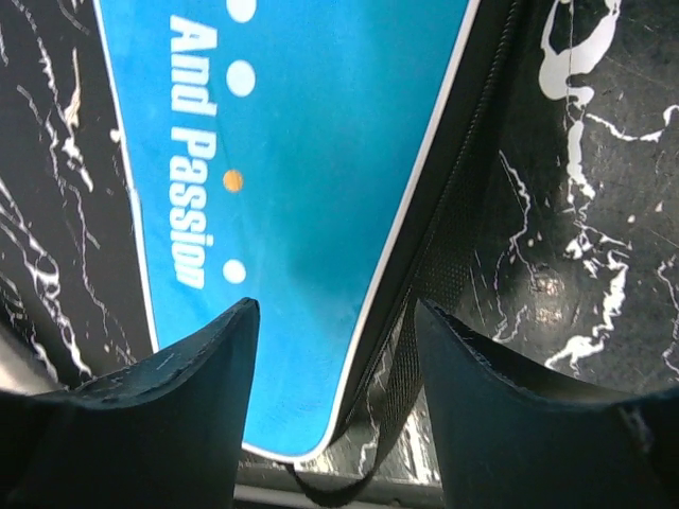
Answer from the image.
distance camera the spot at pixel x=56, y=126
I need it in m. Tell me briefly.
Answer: Around 0.203 m.
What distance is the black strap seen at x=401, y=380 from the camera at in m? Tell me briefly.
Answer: It's roughly 0.188 m from the lens.
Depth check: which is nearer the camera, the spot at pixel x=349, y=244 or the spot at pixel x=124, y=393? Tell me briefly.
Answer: The spot at pixel x=124, y=393 sits closer.
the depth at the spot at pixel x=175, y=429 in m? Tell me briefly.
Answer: Maybe 0.072 m.
